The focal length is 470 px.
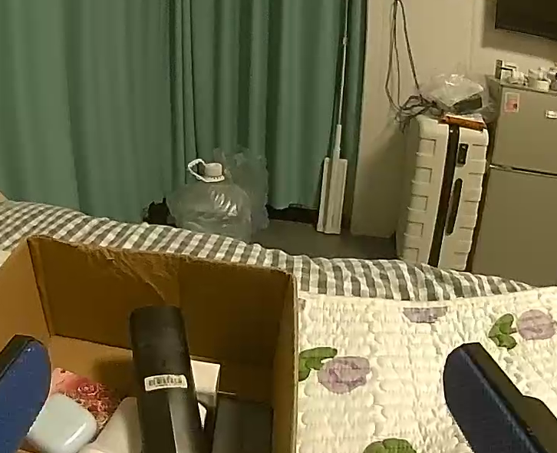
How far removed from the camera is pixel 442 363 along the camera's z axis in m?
0.395

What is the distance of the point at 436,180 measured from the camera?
1617mm

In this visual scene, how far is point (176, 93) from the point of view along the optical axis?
218.4cm

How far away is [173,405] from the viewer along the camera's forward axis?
284 mm

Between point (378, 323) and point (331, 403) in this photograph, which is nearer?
point (331, 403)

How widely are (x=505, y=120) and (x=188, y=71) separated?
4.710 feet

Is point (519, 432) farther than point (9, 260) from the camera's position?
No

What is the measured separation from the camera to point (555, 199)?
1.560 m

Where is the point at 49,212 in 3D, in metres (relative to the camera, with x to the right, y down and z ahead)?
(-0.317, -0.017, 0.604)

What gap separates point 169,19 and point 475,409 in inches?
89.45

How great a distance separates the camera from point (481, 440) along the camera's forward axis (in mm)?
86

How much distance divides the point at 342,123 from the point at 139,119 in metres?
0.906

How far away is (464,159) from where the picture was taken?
156.8cm

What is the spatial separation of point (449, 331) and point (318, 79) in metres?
1.806

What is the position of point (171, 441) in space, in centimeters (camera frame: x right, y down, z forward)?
(-6.5, 13.4, 26.8)

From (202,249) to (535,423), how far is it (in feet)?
1.588

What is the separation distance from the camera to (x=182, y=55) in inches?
83.13

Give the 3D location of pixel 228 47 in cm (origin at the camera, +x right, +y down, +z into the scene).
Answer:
(-22.8, -83.0, 209.4)

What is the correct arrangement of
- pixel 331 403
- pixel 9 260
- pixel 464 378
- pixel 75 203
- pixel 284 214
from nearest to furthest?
pixel 464 378, pixel 9 260, pixel 331 403, pixel 75 203, pixel 284 214

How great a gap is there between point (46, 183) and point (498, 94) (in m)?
1.596

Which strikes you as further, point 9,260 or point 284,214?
point 284,214

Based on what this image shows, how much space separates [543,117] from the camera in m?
1.470

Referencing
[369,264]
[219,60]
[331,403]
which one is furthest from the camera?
[219,60]
